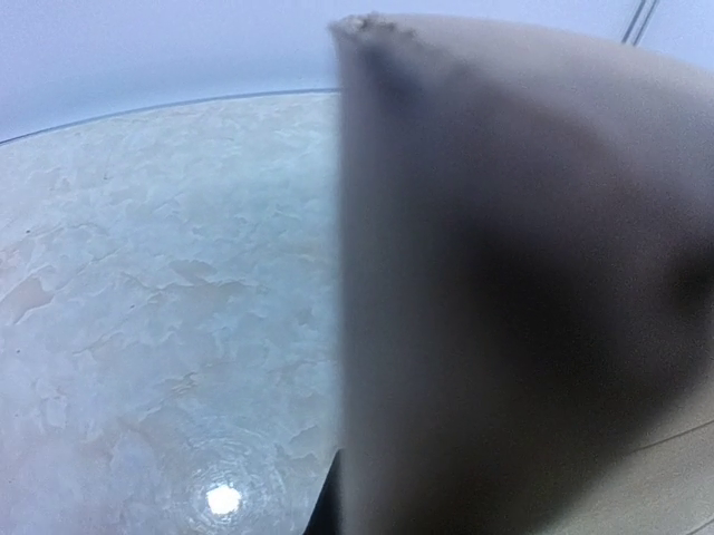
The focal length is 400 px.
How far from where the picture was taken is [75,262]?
0.660ft

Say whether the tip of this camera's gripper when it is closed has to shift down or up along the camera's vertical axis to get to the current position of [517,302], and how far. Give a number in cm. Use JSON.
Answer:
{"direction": "up", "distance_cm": 2.9}

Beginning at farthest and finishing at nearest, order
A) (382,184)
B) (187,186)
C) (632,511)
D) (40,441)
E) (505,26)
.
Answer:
(505,26), (382,184), (187,186), (632,511), (40,441)

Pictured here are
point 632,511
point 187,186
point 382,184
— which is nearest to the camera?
point 632,511

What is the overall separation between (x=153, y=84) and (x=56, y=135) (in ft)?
0.36

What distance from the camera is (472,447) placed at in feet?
0.61

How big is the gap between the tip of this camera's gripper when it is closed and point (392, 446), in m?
0.10

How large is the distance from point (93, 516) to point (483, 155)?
0.34m

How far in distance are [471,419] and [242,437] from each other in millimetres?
118

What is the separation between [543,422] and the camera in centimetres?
19.4

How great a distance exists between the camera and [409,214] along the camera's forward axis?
0.27m

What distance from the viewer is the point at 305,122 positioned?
338 mm

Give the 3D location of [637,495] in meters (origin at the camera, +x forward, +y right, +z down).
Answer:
(0.166, 0.167, 0.136)

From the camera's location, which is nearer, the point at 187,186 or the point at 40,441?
the point at 40,441

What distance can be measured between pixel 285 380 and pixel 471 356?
10.5 cm

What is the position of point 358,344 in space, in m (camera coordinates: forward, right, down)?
(0.217, 0.000, 0.043)

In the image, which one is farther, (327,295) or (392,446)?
(327,295)

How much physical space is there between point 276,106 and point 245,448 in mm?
301

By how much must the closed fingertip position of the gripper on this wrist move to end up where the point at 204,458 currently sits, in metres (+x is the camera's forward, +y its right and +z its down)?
(0.062, -0.071, 0.036)

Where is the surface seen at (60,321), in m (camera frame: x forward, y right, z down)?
(0.176, -0.167, 0.030)

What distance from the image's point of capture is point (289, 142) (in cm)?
31.4

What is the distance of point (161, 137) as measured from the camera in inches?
11.38

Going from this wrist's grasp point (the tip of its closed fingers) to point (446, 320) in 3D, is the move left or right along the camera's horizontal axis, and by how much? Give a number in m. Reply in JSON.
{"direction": "right", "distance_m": 0.051}

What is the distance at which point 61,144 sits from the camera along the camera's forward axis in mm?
264

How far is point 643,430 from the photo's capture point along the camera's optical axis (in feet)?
0.62

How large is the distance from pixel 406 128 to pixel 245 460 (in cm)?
27.2

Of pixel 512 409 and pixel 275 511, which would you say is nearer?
pixel 275 511
